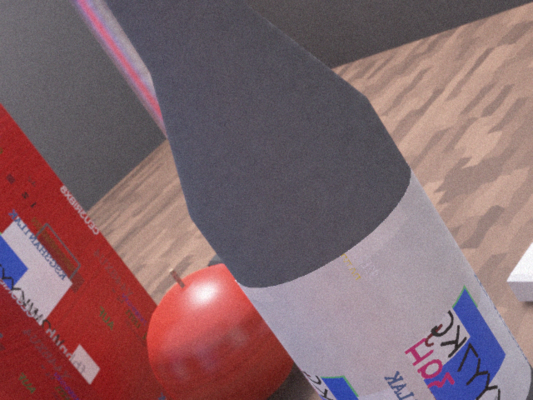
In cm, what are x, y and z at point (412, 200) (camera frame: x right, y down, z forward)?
(4.0, 0.0, 23.9)

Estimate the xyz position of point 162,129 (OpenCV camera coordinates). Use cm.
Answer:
(-6.2, -4.2, 52.9)

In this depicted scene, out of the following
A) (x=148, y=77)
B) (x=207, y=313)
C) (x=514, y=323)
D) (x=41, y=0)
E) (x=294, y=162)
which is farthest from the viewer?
(x=41, y=0)

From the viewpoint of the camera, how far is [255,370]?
0.392m

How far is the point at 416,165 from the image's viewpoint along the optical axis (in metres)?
0.551

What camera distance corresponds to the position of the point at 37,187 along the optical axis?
44.0 centimetres

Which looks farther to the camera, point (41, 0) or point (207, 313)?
point (41, 0)

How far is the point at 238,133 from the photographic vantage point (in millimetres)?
221

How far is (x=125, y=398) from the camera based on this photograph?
437 millimetres

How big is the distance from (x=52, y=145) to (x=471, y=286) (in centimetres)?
74.3

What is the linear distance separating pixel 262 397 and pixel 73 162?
594 mm

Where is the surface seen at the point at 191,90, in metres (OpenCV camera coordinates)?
(-0.019, -0.028, 0.224)

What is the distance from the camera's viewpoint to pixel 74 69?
3.148ft

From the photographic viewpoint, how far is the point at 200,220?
0.780 feet

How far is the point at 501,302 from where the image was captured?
0.379m

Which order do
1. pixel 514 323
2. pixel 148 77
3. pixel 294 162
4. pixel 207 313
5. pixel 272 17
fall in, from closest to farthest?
pixel 294 162 < pixel 514 323 < pixel 207 313 < pixel 148 77 < pixel 272 17

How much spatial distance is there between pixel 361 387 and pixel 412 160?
1.089 ft

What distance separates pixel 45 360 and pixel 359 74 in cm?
45.6

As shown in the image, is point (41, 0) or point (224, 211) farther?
point (41, 0)

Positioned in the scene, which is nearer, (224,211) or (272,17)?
(224,211)

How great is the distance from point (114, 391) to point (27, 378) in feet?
0.140

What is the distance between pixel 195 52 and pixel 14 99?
0.735 metres

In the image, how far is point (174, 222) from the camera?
74.1 centimetres
